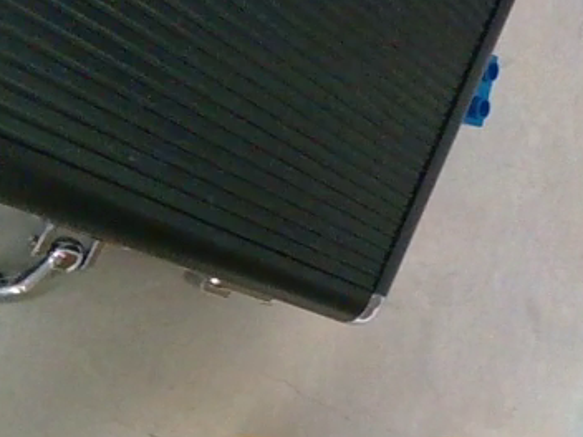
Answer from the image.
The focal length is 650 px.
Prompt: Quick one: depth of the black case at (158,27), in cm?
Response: 16.0

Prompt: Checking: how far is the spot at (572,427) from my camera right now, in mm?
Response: 491

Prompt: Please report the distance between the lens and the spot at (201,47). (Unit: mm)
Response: 166

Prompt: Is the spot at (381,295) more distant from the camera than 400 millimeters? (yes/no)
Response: No

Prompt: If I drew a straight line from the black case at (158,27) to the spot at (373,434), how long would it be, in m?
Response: 0.260

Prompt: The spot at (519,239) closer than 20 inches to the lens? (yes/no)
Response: Yes

